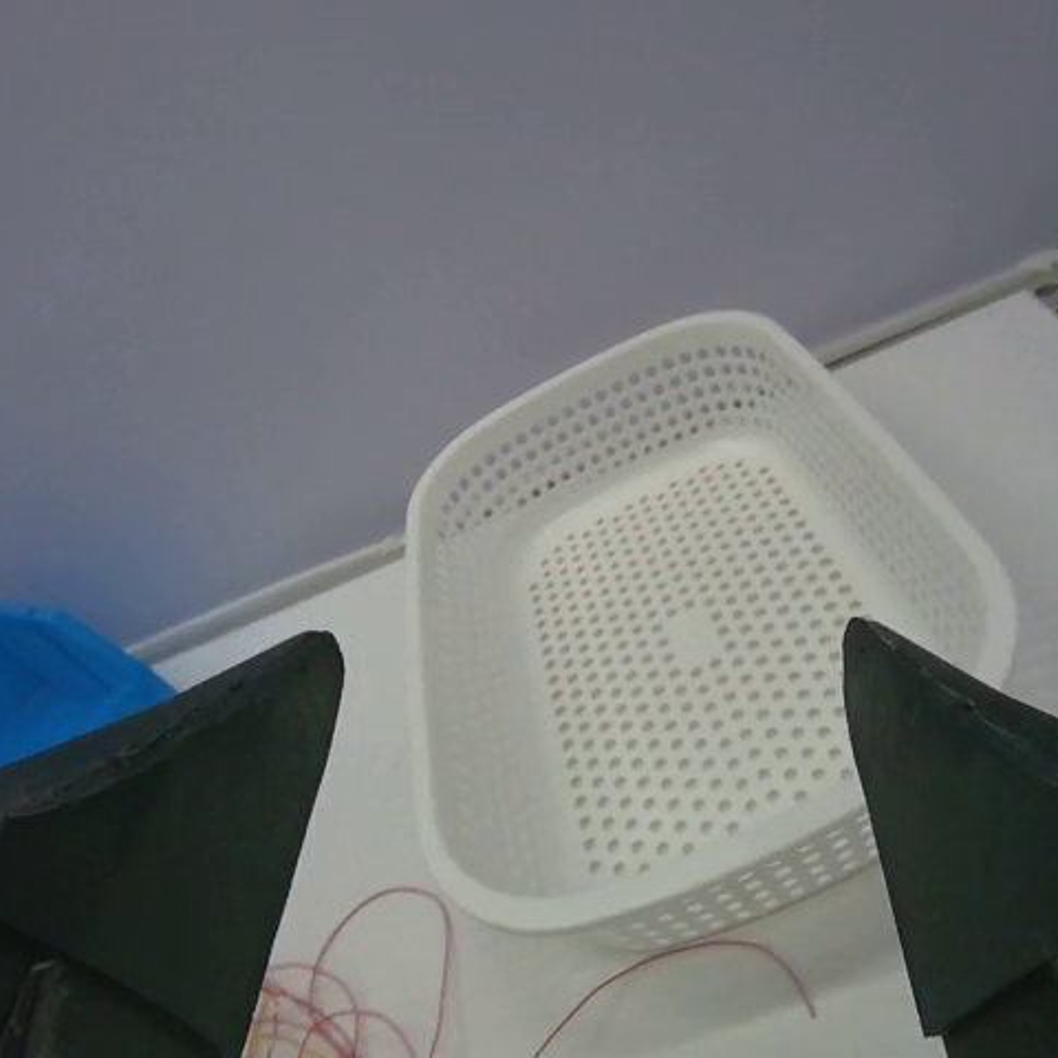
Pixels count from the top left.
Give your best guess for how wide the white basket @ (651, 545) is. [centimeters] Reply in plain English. Just about 23.6 centimetres.
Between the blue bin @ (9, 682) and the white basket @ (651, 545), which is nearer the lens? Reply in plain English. The white basket is closer.
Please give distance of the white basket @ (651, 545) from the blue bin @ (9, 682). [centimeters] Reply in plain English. Roughly 55.2 centimetres.
